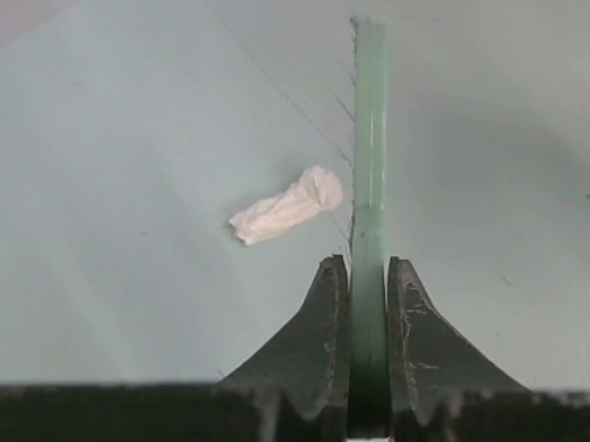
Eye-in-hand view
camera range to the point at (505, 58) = 54.4 cm
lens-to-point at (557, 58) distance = 53.7 cm
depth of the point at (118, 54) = 59.7 cm
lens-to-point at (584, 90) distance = 52.6 cm
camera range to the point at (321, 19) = 58.0 cm
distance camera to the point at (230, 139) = 56.1 cm
